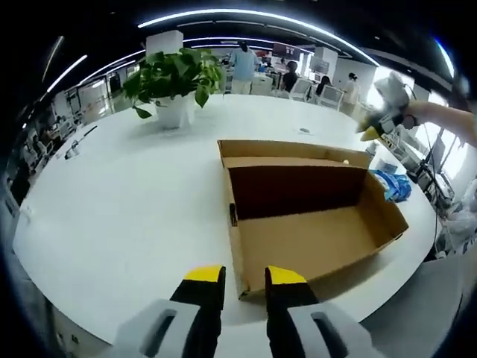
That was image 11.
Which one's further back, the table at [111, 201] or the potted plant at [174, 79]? The potted plant.
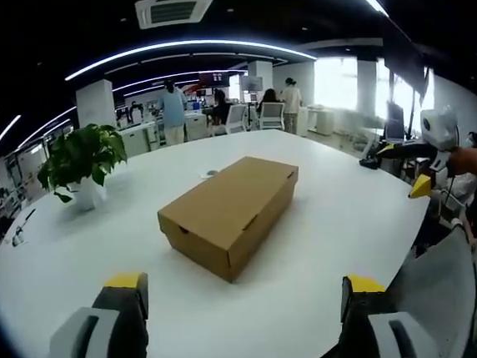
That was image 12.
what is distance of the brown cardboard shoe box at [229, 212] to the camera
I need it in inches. Roughly 10.7 inches.
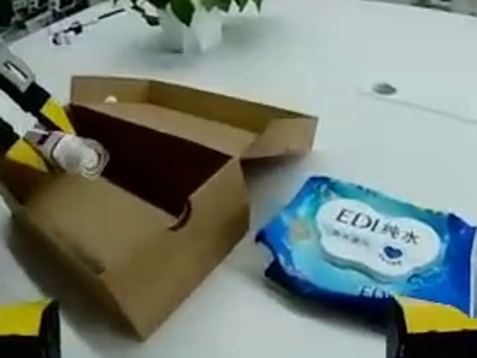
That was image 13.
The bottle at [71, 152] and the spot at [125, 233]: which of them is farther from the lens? The spot at [125, 233].
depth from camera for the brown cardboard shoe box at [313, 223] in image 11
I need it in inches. Roughly 10.2 inches.
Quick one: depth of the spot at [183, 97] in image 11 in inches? Roughly 15.6 inches.
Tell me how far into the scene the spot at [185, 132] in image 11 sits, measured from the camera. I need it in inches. Roughly 18.0 inches.
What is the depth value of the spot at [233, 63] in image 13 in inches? Roughly 27.5 inches.
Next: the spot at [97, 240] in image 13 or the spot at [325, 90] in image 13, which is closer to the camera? The spot at [97, 240] in image 13.
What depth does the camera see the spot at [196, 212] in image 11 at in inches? Roughly 10.2 inches.
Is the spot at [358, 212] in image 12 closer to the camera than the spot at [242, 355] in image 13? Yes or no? No.
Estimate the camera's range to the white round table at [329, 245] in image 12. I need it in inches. Roughly 11.6 inches.
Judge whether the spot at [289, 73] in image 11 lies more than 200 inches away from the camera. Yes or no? No.
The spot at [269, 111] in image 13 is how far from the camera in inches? Roughly 18.0 inches.
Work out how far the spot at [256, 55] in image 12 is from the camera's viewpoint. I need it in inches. Roughly 182.3 inches.
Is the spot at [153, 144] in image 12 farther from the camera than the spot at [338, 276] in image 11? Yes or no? Yes.
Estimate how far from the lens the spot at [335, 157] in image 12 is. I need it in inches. Roughly 29.6 inches.
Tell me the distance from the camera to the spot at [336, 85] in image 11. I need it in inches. Roughly 144.6 inches.
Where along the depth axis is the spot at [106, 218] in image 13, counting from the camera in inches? Roughly 15.6 inches.
